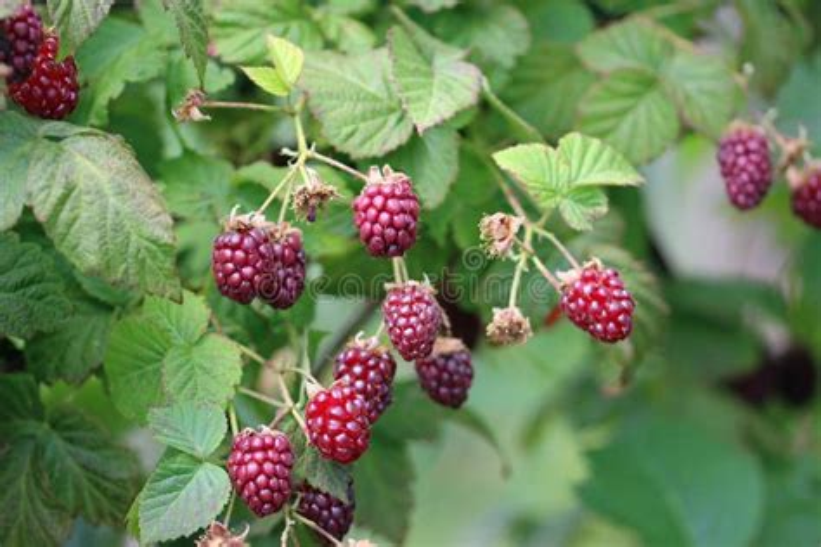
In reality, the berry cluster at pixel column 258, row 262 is 31 millimetres wide.
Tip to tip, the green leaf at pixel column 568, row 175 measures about 49 millimetres.
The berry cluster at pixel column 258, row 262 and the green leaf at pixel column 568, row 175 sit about 120 millimetres from each other.
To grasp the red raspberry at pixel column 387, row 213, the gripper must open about 20 millimetres.
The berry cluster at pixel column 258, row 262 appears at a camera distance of 664 millimetres.
